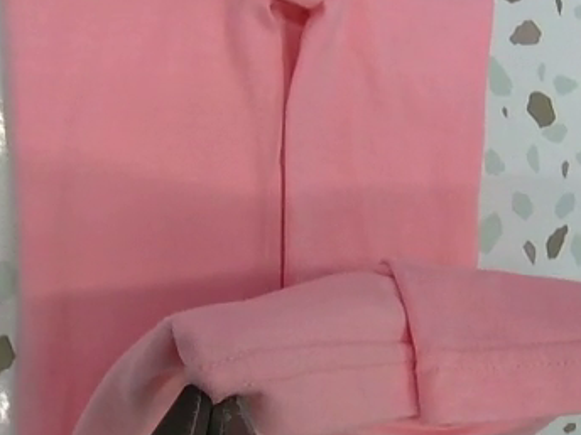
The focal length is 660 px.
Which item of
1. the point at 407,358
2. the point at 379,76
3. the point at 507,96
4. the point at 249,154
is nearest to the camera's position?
the point at 407,358

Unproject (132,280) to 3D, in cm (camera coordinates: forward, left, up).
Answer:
(24.9, 6.1, -2.4)

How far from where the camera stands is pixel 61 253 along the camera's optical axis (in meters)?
0.237

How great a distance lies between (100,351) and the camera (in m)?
0.243

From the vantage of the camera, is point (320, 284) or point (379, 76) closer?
point (320, 284)

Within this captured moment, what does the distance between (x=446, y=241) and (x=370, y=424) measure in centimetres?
15.5

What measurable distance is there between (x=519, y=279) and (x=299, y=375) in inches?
3.80

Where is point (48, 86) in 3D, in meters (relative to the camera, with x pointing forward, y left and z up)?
(0.234, 0.086, 0.046)

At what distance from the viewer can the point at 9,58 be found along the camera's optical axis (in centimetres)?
22.7

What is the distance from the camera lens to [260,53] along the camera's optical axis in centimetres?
27.2

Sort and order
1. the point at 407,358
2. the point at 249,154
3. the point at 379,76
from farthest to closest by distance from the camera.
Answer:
the point at 379,76, the point at 249,154, the point at 407,358

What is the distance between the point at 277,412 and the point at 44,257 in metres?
0.121

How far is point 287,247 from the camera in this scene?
278mm

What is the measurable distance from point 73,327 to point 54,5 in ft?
0.377

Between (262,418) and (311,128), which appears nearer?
(262,418)

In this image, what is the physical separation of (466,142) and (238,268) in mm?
132

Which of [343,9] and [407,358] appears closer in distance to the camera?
[407,358]

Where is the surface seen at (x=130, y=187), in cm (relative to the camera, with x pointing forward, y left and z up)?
(24.9, 6.1, 1.1)

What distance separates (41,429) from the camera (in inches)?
9.21

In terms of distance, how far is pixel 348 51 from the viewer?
29.3 cm

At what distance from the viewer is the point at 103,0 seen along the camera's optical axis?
242mm

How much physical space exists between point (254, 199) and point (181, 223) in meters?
0.033

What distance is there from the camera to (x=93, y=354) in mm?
242
